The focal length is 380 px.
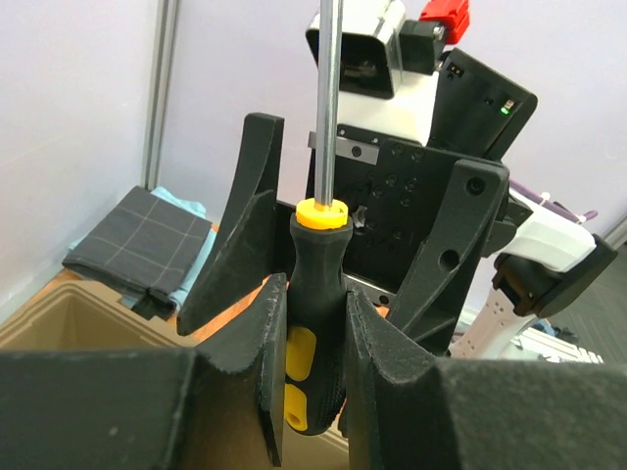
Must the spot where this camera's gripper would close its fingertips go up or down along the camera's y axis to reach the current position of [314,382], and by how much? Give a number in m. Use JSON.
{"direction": "down", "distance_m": 0.034}

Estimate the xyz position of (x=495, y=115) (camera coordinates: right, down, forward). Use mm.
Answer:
(108, -76, 233)

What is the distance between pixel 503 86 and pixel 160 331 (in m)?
0.447

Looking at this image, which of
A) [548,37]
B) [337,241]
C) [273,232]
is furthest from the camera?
[548,37]

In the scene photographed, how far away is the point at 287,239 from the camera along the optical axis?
0.233 m

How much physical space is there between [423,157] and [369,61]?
5.1cm

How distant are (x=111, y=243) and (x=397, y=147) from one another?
0.663 m

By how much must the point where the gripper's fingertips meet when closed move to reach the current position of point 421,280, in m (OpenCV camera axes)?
(0.044, -0.001, 0.014)

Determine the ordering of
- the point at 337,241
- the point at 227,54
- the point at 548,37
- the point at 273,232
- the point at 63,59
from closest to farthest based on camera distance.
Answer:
the point at 337,241 → the point at 273,232 → the point at 63,59 → the point at 548,37 → the point at 227,54

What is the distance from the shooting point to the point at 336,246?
0.398ft

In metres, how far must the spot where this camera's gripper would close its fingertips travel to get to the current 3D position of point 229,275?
0.070

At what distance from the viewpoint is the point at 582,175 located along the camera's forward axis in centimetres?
76.9

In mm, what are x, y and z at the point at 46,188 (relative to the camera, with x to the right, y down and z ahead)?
(-435, -80, 602)

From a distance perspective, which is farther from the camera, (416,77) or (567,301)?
(567,301)

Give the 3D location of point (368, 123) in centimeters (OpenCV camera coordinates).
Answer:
(2.6, -6.1, 20.4)

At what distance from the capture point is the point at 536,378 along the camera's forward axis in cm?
3.3

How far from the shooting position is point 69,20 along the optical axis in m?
0.515

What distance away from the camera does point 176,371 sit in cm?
4.0

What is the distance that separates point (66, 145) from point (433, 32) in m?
0.638

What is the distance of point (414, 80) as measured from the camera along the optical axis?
0.188 m

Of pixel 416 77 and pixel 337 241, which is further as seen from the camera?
pixel 416 77

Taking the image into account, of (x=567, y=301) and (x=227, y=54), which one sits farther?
(x=227, y=54)

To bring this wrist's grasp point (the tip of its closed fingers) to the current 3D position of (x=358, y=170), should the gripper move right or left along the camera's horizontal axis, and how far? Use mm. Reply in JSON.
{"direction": "right", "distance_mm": 22}

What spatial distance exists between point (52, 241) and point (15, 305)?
0.119 metres

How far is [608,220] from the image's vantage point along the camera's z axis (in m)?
0.814

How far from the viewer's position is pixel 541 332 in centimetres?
97.7

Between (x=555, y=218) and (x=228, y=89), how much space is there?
2.166 ft
